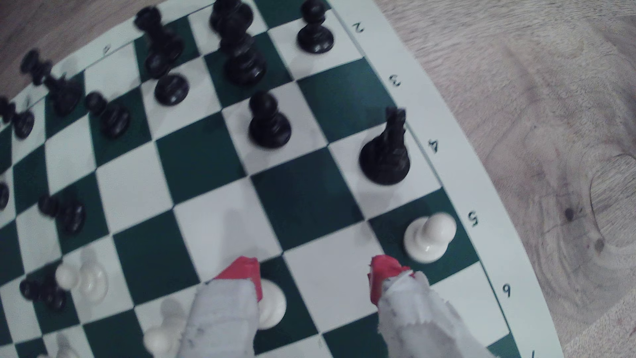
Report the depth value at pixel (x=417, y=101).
The depth is 18.3 centimetres.

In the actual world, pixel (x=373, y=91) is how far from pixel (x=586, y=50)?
That's roughly 15.4 centimetres.

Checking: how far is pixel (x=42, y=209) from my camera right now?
13.6 centimetres.

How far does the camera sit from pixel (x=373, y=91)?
Approximately 18.5 centimetres.

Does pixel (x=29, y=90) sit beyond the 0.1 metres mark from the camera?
Yes

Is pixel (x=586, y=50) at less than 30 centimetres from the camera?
Yes

